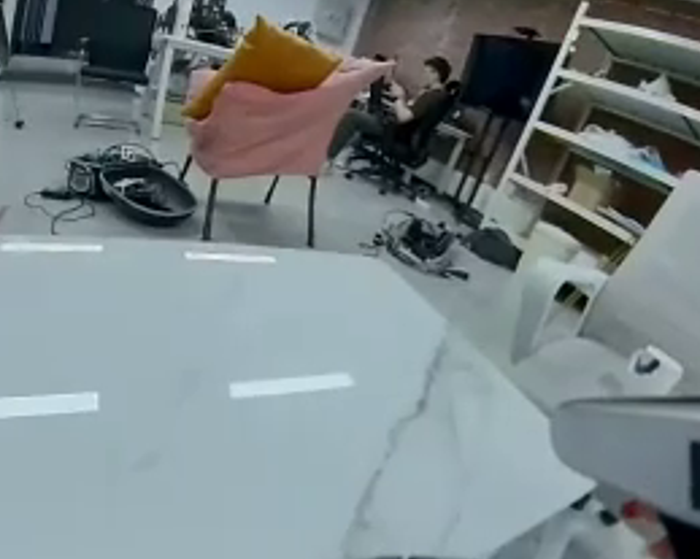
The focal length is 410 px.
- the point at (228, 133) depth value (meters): 1.488
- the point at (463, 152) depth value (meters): 4.056
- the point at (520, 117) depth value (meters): 3.224
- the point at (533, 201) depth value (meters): 3.071
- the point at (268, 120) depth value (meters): 1.511
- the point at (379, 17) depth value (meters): 5.781
